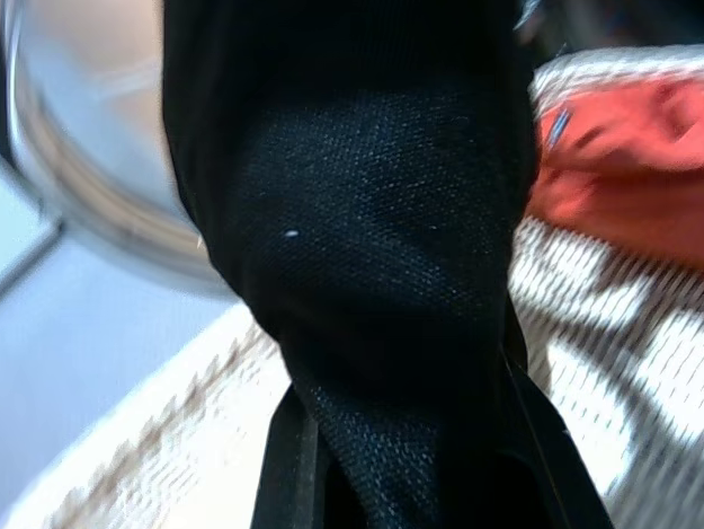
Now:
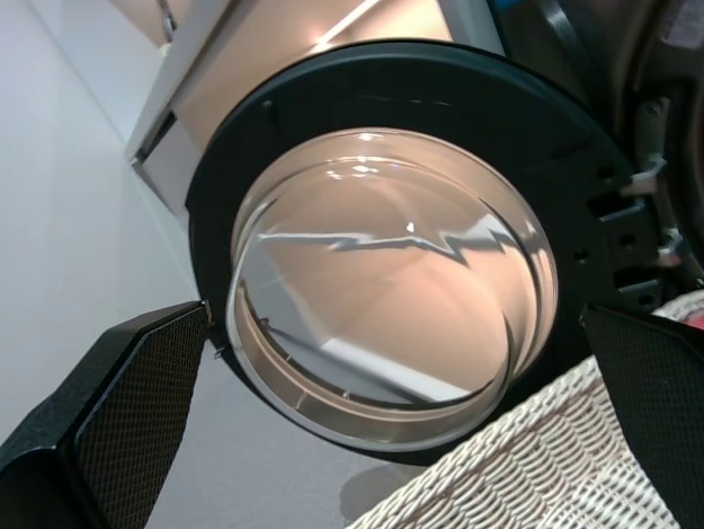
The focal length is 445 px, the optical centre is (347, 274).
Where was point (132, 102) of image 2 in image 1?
out of view
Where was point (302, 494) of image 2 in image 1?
hidden
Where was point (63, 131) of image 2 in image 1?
out of view
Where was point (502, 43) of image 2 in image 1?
out of view
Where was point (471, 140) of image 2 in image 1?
out of view
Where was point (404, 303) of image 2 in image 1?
hidden
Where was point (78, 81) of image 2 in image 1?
out of view
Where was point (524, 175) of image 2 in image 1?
out of view
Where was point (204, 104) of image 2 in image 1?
out of view
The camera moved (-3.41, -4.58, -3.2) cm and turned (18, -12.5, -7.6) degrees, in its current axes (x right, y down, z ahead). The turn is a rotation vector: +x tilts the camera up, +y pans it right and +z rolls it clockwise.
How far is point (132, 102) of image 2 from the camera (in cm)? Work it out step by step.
Match in image 1: out of view, so can't triangulate
Estimated depth: about 147.1 cm
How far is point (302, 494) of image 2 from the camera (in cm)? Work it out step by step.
Match in image 1: hidden, so can't triangulate
Estimated depth: about 84.3 cm
